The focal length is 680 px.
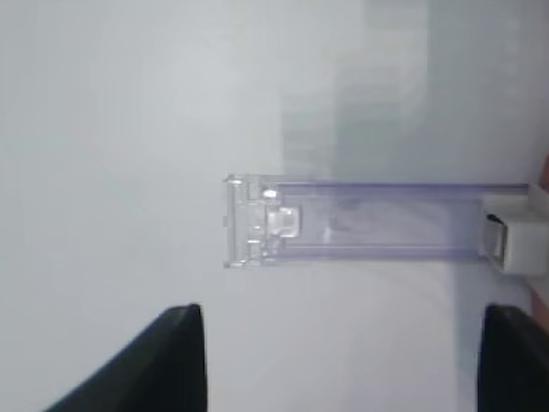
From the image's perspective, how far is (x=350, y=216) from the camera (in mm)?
291

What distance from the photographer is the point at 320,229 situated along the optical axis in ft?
0.963

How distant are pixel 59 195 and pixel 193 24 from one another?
0.092 metres

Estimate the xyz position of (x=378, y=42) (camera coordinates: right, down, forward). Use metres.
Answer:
(0.042, -0.066, 0.272)

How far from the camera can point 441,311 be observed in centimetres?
29.8

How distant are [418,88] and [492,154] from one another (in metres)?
0.042

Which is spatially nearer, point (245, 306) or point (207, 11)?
point (207, 11)

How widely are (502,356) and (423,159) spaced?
7.35 inches

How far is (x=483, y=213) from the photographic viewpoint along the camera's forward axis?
27.5cm

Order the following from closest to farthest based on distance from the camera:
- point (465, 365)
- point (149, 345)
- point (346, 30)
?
1. point (149, 345)
2. point (346, 30)
3. point (465, 365)

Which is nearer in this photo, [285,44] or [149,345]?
[149,345]

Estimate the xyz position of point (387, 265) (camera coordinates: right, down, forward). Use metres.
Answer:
(0.049, 0.026, 0.295)

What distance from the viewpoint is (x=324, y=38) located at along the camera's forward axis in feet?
0.898

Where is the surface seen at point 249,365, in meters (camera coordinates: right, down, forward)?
(-0.011, 0.071, 0.313)

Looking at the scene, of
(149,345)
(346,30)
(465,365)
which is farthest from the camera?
(465,365)

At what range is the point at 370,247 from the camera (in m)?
0.294

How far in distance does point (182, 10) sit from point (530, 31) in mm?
140

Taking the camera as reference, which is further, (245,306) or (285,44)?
(245,306)

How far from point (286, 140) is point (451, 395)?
0.137 m

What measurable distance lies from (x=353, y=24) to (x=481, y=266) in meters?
0.117

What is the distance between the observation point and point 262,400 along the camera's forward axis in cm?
31.7

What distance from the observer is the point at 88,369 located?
32.0 cm

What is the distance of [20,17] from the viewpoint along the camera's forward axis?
0.932 ft
